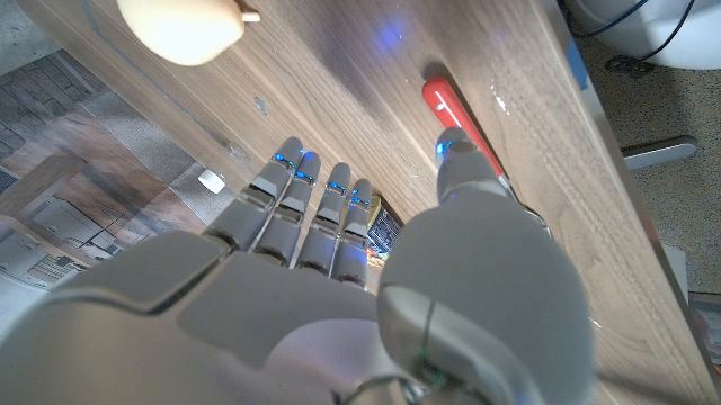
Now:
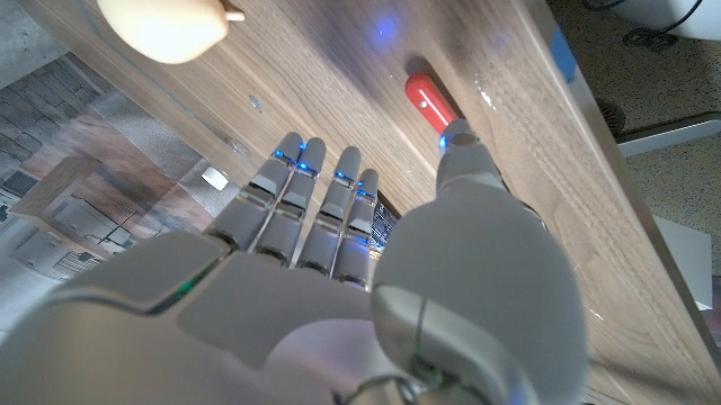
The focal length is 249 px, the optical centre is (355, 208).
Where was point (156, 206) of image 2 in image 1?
[144, 210]
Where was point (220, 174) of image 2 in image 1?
[217, 177]
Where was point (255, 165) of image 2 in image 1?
[252, 170]
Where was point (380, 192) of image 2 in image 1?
[383, 198]
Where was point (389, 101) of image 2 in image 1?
[401, 105]
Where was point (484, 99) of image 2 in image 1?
[499, 104]
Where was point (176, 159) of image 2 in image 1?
[167, 162]
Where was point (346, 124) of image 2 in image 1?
[355, 128]
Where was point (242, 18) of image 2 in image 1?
[258, 19]
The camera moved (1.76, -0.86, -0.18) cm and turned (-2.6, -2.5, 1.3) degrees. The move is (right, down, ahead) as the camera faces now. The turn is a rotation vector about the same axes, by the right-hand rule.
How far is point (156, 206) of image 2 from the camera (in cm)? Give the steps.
In image 1: (144, 210)
Lens distortion: small
Corrected for the turn = (144, 210) rotated by (2.6, 2.5, -1.3) degrees = (162, 203)
Disparity in x = 162 - 156 = 6 px, too small to triangulate
Estimated depth ≈ 61.7 cm
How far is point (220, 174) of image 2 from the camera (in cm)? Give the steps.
In image 1: (217, 177)
Lens distortion: small
Corrected for the turn = (217, 177) rotated by (2.6, 2.5, -1.3) degrees = (229, 169)
Disparity in x = 229 - 220 = 9 px, too small to triangulate
Estimated depth ≈ 42.5 cm
